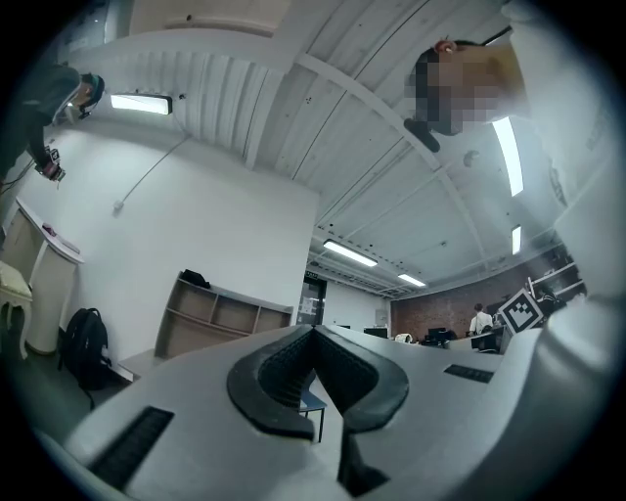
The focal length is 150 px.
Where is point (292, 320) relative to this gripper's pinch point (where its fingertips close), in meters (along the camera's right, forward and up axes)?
(-0.188, 1.091, -0.546)

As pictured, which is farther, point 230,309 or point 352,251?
point 352,251

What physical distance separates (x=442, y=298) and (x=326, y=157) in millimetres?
5518

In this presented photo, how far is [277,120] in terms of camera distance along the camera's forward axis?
4.143 feet

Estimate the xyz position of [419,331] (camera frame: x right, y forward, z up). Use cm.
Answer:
(371.1, 416.6, -281.9)

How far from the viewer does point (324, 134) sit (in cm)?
135.5

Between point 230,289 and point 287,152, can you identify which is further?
point 287,152

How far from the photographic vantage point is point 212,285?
3.306 ft

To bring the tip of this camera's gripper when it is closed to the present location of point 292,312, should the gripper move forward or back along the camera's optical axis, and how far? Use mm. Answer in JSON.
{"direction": "forward", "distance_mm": 1014}

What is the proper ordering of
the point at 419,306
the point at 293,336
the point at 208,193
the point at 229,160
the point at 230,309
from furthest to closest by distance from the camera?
the point at 419,306 → the point at 229,160 → the point at 208,193 → the point at 230,309 → the point at 293,336

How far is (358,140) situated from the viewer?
134.4 centimetres

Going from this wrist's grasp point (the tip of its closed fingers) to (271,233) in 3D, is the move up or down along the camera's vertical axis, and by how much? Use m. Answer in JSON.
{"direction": "up", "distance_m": 0.234}

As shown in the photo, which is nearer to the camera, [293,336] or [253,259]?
[293,336]

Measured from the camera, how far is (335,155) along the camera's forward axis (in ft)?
5.084

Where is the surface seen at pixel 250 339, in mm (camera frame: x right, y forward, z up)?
(-40, 81, -56)

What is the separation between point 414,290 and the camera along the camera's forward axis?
4.833 m

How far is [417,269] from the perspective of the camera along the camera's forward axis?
370.4 centimetres

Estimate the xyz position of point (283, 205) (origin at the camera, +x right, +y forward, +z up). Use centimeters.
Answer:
(-35.4, 164.7, 52.7)

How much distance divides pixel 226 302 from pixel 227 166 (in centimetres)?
152.2

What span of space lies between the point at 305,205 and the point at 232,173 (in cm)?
96.9

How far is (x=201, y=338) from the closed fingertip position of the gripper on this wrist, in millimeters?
1245

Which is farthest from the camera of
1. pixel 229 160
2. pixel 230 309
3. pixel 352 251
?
pixel 352 251

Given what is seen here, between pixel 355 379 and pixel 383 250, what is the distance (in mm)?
3498

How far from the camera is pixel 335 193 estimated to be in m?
2.049

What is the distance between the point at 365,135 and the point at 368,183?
2.113 feet

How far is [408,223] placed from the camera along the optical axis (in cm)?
229.6

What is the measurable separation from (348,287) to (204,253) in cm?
482.3
